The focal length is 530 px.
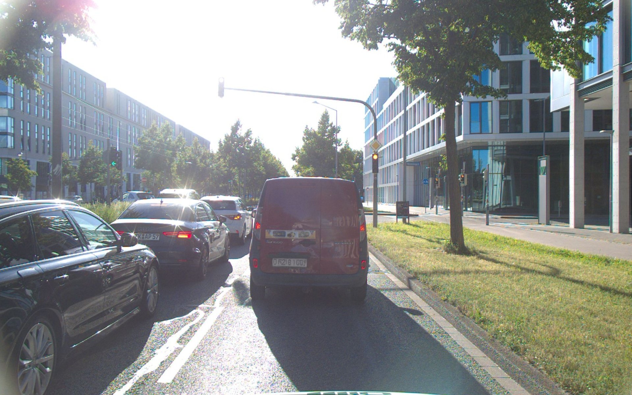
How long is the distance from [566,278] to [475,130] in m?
42.3

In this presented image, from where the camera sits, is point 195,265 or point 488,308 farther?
point 195,265

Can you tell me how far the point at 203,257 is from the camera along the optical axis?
30.6 feet

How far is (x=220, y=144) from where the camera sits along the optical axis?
229 ft

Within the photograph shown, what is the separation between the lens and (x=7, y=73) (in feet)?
48.9

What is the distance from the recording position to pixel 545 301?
7.26m

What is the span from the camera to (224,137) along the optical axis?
69.0 m

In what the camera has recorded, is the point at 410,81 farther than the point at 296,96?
No

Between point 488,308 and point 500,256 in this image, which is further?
point 500,256

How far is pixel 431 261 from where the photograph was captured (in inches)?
450

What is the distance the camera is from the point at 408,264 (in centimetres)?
1096

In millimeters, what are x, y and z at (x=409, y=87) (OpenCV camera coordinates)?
(2386, -2739, 14290)

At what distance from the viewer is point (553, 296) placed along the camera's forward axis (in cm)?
779

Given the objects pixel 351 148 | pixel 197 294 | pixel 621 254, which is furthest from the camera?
pixel 351 148

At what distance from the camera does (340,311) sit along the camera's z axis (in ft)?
24.1

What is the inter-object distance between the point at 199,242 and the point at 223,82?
49.6 feet

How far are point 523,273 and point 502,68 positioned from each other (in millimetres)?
6049

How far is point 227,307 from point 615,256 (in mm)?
12038

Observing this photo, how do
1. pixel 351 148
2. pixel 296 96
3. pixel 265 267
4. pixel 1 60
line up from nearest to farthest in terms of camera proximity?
pixel 265 267 < pixel 1 60 < pixel 296 96 < pixel 351 148

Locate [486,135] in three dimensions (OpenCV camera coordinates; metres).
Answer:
(15.29, -5.20, 49.14)

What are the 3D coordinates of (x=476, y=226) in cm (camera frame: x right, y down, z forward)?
(866, 171, 2970)

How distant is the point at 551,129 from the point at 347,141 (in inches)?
1093

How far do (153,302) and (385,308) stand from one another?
3.13 meters
